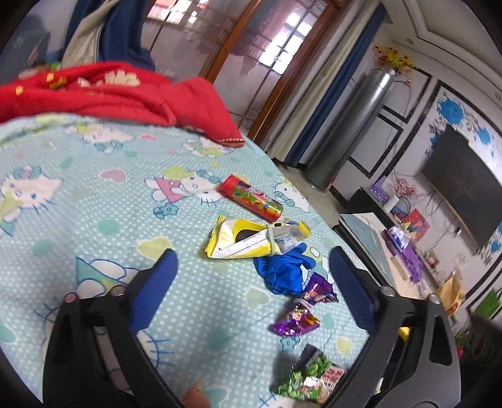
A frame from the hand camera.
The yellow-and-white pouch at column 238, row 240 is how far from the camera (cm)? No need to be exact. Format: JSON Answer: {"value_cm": 20}
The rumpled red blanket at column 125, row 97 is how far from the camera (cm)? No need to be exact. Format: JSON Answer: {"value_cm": 28}
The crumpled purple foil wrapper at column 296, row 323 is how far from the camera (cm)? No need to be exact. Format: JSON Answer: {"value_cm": 15}
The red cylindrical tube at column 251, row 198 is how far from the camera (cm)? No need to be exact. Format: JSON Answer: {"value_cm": 27}
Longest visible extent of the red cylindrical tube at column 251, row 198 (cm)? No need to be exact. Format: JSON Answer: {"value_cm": 9}
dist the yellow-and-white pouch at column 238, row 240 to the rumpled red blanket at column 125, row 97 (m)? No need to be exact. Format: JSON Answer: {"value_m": 0.34}
